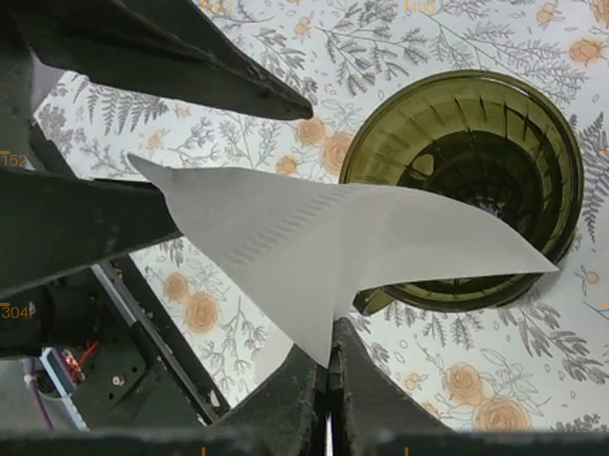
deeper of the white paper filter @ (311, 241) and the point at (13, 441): the white paper filter @ (311, 241)
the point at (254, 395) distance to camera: 4 inches
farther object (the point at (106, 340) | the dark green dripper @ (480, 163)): the point at (106, 340)
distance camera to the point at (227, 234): 5 inches
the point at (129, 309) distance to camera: 23 inches
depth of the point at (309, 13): 21 inches
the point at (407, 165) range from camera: 11 inches
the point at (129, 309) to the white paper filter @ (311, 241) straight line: 19 inches
